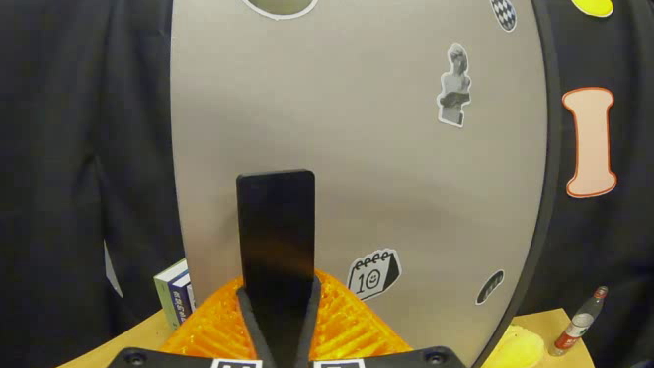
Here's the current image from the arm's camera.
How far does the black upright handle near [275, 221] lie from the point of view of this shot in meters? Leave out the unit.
0.121
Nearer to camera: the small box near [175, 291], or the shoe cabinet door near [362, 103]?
shoe cabinet door
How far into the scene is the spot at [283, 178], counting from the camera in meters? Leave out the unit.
0.120
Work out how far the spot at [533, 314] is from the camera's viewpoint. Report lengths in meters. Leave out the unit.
0.657
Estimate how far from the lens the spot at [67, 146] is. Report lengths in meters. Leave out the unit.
0.719
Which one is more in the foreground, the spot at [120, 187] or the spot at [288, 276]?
spot at [288, 276]
